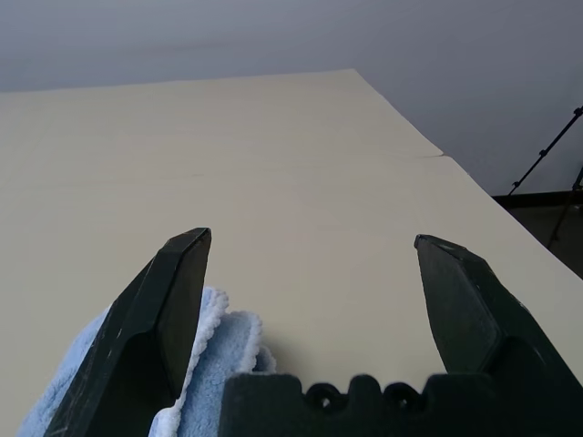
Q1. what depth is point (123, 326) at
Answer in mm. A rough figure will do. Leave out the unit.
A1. 73

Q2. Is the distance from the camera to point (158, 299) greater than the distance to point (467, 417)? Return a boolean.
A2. true

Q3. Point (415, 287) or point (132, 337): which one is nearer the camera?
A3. point (132, 337)

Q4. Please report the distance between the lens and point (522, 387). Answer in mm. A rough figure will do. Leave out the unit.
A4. 69

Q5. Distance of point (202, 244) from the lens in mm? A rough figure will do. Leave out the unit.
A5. 112

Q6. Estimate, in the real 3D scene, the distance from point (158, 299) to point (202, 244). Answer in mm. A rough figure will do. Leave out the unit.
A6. 34

